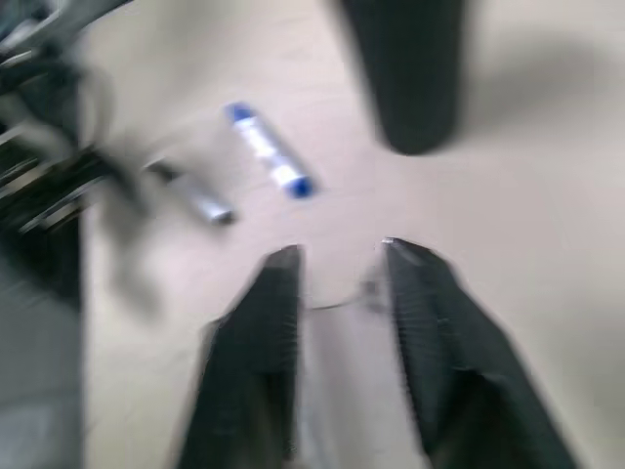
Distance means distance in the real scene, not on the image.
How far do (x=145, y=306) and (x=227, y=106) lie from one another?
193 mm

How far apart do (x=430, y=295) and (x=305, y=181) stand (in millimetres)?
216

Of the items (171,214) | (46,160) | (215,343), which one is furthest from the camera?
(171,214)

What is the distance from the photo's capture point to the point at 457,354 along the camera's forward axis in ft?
0.20

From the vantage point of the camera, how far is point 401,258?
0.08 m

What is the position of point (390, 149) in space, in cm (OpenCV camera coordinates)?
(5.7, -5.9, 26.6)

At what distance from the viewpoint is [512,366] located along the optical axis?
0.06 m

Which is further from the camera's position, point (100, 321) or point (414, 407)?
point (100, 321)

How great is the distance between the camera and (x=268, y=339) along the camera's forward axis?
0.219 ft

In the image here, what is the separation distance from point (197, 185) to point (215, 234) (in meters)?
0.06

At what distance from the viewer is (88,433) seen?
0.24 meters

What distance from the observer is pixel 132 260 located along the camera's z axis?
0.30 metres

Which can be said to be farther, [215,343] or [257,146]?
[257,146]

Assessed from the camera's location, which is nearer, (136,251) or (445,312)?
(445,312)

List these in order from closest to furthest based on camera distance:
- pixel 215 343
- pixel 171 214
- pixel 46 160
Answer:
pixel 215 343, pixel 46 160, pixel 171 214

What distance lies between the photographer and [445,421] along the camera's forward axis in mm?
65

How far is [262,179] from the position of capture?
297 millimetres

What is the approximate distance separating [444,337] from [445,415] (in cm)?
1.3

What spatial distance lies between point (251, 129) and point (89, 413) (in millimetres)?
238

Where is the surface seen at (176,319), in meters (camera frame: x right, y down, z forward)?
(-0.087, 0.055, 0.261)

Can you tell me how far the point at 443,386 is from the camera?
2.47 inches

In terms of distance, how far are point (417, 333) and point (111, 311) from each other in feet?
0.89

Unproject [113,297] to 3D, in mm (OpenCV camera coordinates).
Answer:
(-143, 46, 290)
